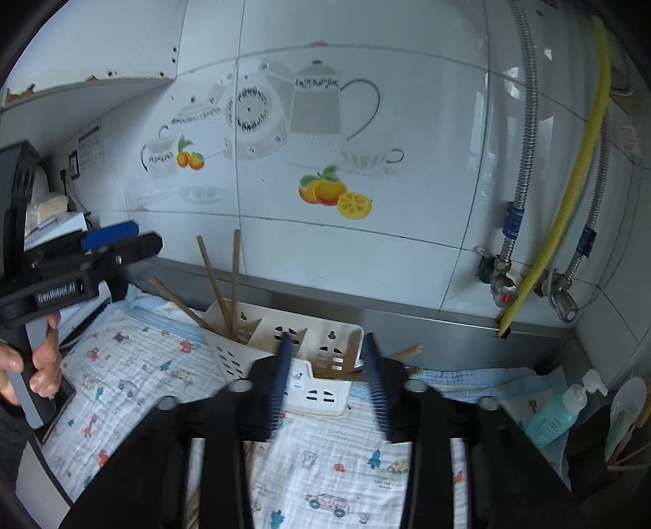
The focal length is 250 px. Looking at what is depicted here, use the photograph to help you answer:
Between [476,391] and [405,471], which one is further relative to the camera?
[476,391]

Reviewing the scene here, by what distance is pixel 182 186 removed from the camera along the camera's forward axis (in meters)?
0.36

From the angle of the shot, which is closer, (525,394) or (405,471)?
(405,471)

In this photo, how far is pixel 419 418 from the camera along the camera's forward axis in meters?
0.06

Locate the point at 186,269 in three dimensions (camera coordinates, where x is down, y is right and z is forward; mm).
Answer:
(-14, -271, 441)

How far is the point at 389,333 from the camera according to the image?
1.262ft

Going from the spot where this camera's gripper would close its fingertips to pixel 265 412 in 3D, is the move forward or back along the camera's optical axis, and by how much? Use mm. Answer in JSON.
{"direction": "back", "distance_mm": 63}

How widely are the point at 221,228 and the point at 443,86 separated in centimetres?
39.2

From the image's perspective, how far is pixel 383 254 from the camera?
1.138ft

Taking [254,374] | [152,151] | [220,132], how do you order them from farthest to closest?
[152,151] > [220,132] > [254,374]

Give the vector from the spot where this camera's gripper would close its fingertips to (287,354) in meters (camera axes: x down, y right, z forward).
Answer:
(-0.003, -0.018, -0.024)

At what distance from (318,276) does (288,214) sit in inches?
4.24

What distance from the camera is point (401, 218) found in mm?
313

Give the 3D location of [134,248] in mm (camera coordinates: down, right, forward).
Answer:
(-20, -131, 136)

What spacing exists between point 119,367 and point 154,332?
114mm

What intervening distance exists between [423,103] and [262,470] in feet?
1.64

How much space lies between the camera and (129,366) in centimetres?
34.9

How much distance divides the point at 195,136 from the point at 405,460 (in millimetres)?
570

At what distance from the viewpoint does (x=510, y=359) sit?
0.35 m

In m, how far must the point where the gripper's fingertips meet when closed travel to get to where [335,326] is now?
0.17

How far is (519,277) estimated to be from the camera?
0.30m

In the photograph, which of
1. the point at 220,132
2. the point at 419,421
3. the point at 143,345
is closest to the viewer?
the point at 419,421

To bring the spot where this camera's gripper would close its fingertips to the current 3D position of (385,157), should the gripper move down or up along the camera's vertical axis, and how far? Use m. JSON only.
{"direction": "up", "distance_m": 0.183}

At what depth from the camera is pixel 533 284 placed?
28.0 centimetres

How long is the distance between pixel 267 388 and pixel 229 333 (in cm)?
27.9

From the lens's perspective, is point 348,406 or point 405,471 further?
point 348,406

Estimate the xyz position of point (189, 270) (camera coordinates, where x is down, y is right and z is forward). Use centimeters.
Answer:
(-1.3, -26.3, 43.9)
